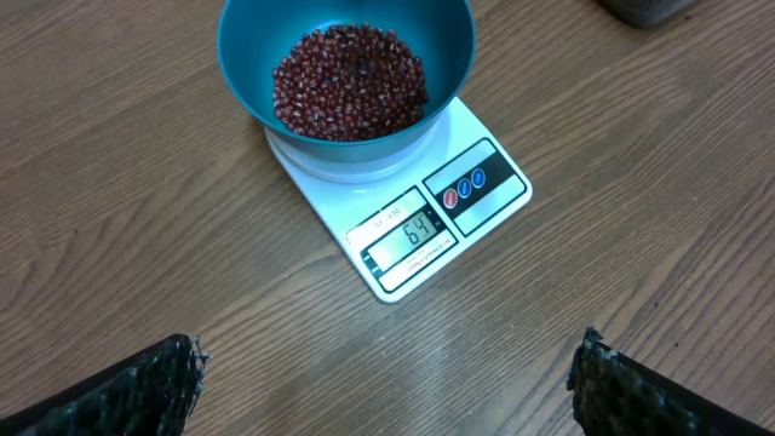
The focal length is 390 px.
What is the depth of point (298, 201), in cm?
32.4
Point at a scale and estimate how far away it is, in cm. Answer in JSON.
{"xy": [407, 206], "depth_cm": 30.3}
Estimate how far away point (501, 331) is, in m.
0.295
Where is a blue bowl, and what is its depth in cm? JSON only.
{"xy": [262, 29], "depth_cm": 28.8}
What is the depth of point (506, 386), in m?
0.283
